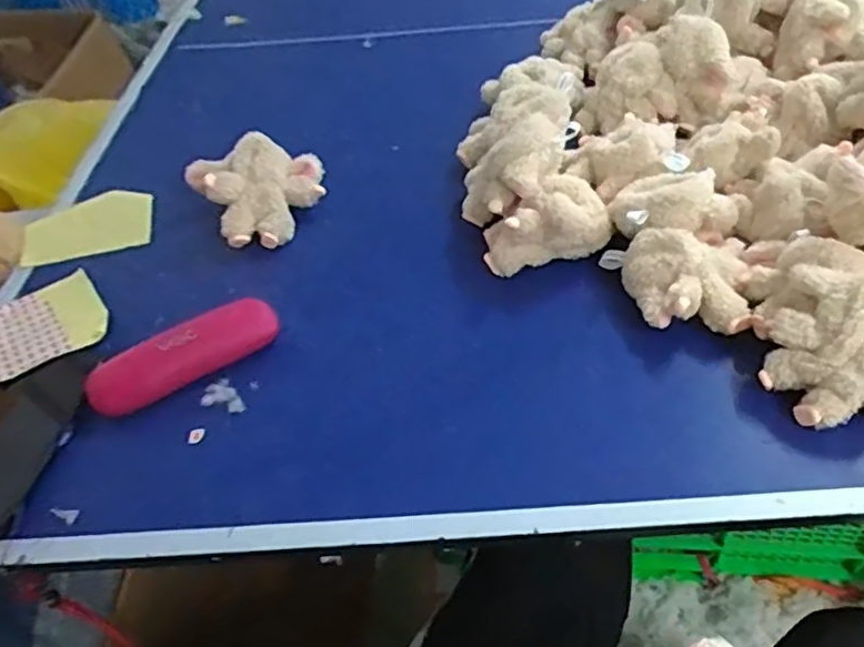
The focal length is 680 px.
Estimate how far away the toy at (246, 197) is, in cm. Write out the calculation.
Edges: (220, 232), (322, 164)
Actual size ~ 12.4 cm
Apparent size = sqrt((322 - 220)**2 + (232 - 164)**2) = 123 px
Depth = focal length * actual size / apparent size = 680 * 12.4 / 123 = 68.6 cm
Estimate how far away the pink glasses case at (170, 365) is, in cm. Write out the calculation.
Edges: (88, 405), (274, 310)
Actual size ~ 17.1 cm
Apparent size = sqrt((274 - 88)**2 + (405 - 310)**2) = 209 px
Depth = focal length * actual size / apparent size = 680 * 17.1 / 209 = 55.6 cm
